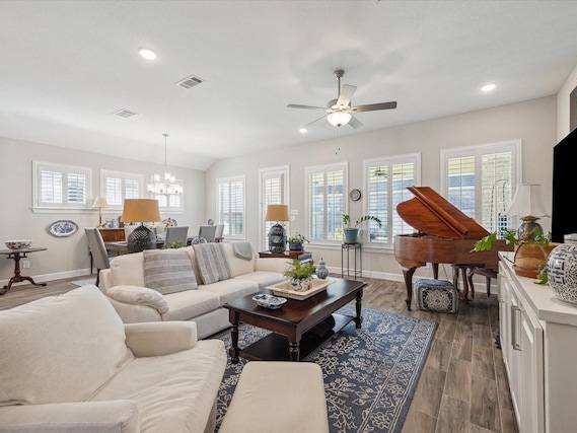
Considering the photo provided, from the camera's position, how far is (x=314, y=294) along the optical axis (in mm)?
2686

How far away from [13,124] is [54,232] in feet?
6.91

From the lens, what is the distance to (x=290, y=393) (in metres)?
1.24

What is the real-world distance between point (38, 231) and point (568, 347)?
7.48 meters

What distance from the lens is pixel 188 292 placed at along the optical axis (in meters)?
2.87

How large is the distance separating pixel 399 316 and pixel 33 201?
22.4 ft

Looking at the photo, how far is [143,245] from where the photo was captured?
353cm

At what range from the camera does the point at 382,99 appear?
3967mm

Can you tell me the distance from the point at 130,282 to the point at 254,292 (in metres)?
1.31

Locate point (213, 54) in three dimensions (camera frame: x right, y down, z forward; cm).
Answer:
(-79, -171, 287)

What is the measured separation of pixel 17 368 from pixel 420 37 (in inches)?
141

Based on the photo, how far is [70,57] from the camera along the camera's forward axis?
2934mm

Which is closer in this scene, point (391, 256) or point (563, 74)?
point (563, 74)

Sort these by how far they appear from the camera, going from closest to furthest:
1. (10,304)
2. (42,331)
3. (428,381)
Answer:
(42,331)
(428,381)
(10,304)

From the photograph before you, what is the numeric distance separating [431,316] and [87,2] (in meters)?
4.63

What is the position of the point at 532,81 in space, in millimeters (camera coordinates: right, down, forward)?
(3122, -1720, 3421)

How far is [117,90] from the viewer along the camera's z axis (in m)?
3.73

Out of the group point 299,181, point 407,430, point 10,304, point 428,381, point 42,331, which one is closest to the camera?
point 42,331

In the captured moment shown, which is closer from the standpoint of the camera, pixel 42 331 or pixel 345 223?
pixel 42 331

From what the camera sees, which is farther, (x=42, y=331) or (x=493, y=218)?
(x=493, y=218)

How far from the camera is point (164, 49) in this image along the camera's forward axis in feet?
9.11

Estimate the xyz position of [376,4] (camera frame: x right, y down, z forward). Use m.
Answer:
(0.71, -1.71, 2.18)

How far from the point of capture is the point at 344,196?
572 centimetres
